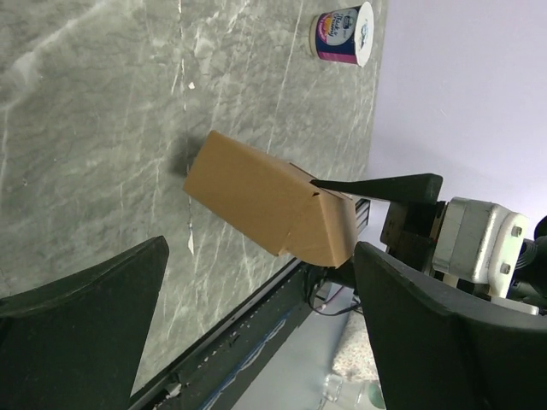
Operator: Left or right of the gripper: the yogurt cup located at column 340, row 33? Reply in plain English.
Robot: The yogurt cup located at column 340, row 33 lies to the gripper's right.
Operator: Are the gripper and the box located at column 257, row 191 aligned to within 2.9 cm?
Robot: no
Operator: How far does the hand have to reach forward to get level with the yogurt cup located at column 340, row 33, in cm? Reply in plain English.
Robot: The yogurt cup located at column 340, row 33 lies ahead of the gripper tips, along the gripper axis, by 33.4 cm.
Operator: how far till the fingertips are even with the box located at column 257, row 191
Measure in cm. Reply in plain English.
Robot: Along the gripper's pointing direction, the box located at column 257, row 191 lies ahead of the fingertips by 7.3 cm.
